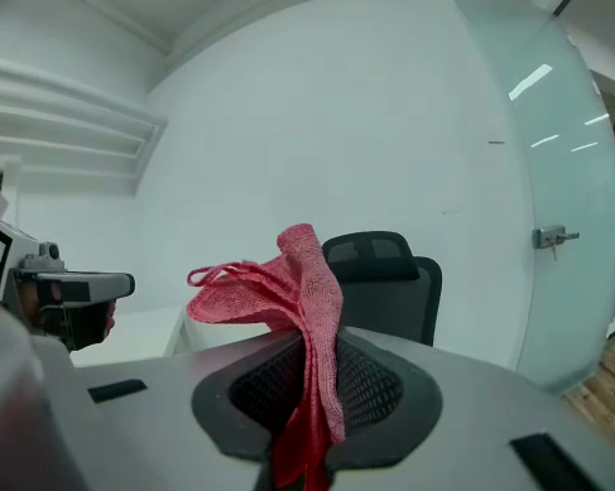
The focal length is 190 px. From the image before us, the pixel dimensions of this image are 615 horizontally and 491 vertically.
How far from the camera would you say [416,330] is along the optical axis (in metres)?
0.607

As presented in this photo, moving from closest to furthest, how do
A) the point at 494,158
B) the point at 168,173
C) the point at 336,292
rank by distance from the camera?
1. the point at 336,292
2. the point at 494,158
3. the point at 168,173

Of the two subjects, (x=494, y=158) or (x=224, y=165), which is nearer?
(x=494, y=158)

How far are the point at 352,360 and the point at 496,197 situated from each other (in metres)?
0.944

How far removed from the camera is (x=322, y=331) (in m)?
0.098

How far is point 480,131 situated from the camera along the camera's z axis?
0.548 m

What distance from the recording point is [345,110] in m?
0.733

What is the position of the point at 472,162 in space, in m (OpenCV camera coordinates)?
(0.688, -0.344, 0.585)

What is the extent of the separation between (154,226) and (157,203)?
0.562 ft

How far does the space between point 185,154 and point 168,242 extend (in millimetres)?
606

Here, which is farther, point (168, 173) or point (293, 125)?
point (168, 173)

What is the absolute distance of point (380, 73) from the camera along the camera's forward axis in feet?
2.136

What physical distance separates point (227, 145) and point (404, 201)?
952 millimetres

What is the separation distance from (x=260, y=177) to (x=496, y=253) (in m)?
1.146

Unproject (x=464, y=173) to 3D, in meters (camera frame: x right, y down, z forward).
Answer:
(0.645, -0.294, 0.607)

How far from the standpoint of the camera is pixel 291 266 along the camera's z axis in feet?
0.359

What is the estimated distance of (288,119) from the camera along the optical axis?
82.1 cm

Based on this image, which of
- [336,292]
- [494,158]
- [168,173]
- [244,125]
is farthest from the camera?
[168,173]

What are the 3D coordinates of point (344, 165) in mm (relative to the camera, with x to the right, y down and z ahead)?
(155, -344, 771)

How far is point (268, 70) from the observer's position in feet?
2.690

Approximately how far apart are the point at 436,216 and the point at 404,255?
0.268 m

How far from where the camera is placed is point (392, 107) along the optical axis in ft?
2.183
